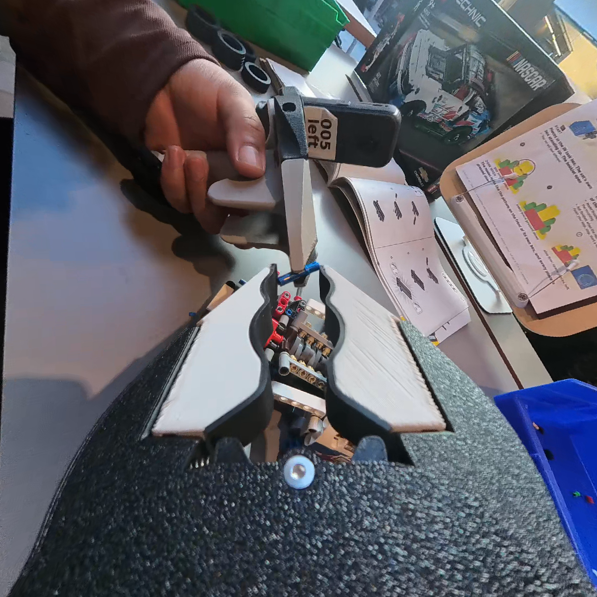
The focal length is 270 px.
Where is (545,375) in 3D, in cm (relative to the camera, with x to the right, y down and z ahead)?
(48.5, 15.0, 53.1)

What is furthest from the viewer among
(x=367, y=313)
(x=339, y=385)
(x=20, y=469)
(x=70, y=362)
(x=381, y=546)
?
(x=70, y=362)

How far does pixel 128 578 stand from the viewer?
4.0cm

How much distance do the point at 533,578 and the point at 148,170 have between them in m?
0.242

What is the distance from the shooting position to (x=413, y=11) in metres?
0.626

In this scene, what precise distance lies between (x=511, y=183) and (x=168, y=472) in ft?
1.963

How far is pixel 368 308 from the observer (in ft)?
0.338

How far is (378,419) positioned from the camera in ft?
0.213

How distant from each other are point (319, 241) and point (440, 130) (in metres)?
0.474

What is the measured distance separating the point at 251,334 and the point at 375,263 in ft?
0.992

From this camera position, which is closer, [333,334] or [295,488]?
[295,488]

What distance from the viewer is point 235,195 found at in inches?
6.11

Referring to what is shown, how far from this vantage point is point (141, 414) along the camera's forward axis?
0.066m

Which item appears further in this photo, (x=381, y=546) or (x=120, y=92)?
(x=120, y=92)

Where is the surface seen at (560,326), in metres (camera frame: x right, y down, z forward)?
(0.398, 0.043, 0.411)

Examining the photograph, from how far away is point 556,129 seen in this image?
1.431ft

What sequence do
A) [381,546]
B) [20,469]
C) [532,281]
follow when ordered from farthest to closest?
[532,281]
[20,469]
[381,546]

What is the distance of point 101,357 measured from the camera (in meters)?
0.161

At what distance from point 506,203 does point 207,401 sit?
22.23 inches

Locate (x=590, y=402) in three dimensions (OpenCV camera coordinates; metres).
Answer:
(0.384, 0.137, 0.356)

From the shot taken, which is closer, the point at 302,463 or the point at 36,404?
the point at 302,463

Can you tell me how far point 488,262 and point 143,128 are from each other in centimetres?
49.7

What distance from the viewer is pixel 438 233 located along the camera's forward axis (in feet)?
1.836
